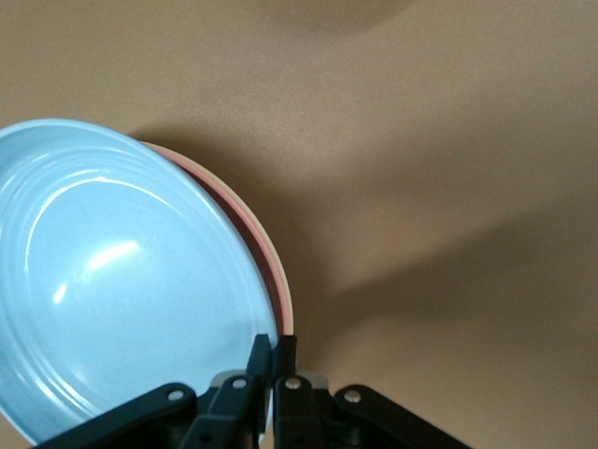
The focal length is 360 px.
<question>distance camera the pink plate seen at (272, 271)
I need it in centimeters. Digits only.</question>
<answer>17.7</answer>
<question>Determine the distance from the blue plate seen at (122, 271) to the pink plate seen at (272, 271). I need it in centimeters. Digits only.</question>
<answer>7.6</answer>
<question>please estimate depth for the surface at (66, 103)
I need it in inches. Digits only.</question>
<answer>8.6</answer>
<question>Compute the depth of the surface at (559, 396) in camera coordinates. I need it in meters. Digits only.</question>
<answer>0.206</answer>
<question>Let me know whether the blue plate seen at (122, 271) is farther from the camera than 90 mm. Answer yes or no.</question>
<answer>Yes</answer>
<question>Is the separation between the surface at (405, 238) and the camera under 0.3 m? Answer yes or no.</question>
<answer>Yes</answer>
